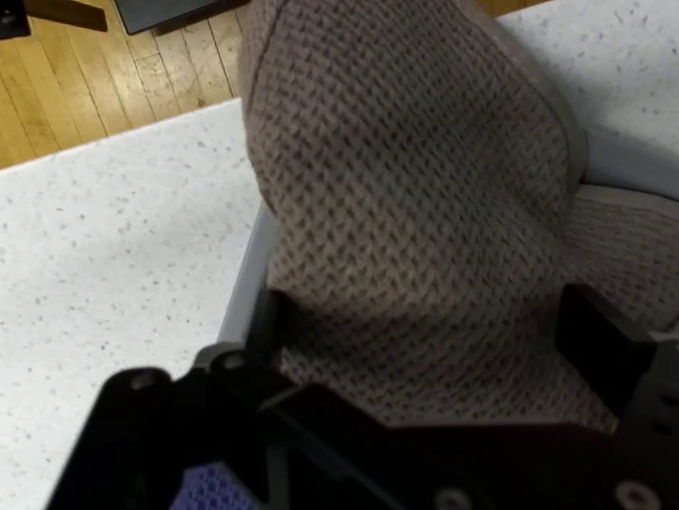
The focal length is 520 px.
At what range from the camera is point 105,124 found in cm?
110.6

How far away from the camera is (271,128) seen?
5.77 inches

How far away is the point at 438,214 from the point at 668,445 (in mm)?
80

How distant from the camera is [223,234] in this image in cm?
22.2

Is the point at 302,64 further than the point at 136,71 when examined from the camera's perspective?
No

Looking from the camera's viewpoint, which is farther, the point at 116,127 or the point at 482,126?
the point at 116,127

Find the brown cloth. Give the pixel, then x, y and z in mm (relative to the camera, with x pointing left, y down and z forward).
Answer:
(411,234), at (-20, -6, 143)

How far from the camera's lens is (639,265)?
0.17 metres

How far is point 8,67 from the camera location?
107.6cm

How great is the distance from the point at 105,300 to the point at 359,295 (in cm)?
14.8

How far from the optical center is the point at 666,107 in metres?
0.19

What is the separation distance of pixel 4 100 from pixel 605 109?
4.128 ft

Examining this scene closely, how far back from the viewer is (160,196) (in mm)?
218

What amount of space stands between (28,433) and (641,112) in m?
0.32

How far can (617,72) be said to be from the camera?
0.19m

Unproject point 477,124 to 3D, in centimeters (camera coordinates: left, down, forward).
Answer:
(-4.4, -4.1, 16.4)

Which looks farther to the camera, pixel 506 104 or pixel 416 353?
pixel 506 104

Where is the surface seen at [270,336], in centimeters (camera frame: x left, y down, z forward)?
(1.7, 2.0, 12.9)
